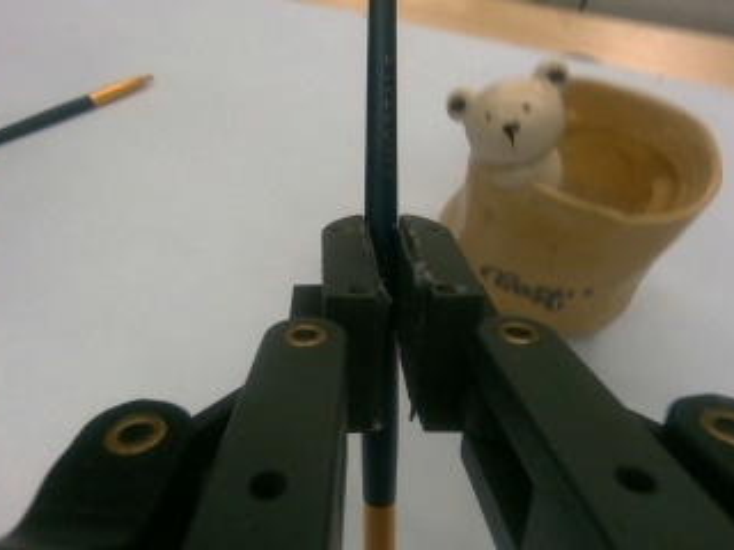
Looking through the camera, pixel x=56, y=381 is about 20cm away.
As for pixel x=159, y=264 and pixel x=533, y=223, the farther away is pixel x=159, y=264.
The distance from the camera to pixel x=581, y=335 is 21cm.
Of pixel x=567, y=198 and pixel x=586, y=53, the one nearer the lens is pixel x=567, y=198.
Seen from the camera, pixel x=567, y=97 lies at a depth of 19cm.
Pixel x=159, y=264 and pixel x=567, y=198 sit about 18cm from each other.
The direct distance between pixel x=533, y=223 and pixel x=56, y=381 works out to 20cm.
